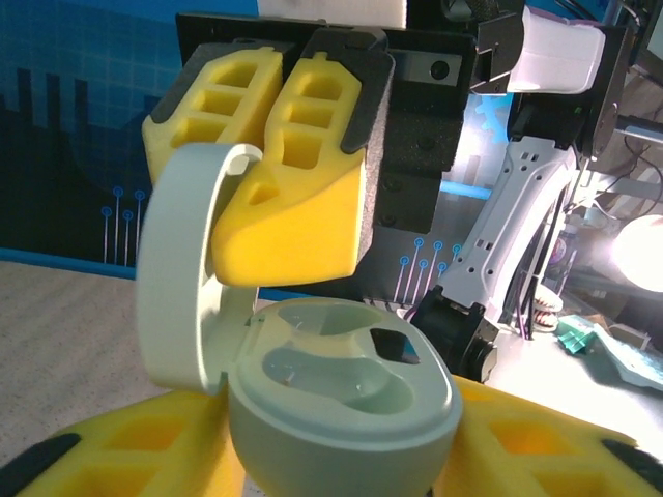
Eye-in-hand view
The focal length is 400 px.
1. Which lies at the greater depth: the upright lid at (181, 269) or point (558, 221)?
point (558, 221)
2. What's the depth of point (94, 231) in this frame? Answer in metres. Digits only.
0.711
3. What's the z-distance of point (103, 153) from the camera? Answer in metres. Digits only.
0.671
4. Can you tell if point (252, 58) is more than 0.3 metres away from the camera? Return a boolean.
False
5. what is distance between point (373, 273) and point (137, 216)
Answer in metres. Digits only.
0.434
6. So how far away from us is point (137, 216) in this picture? Answer in metres. Digits only.
0.705
7. Which of these two is further from the camera: point (488, 48), point (373, 273)?
point (373, 273)
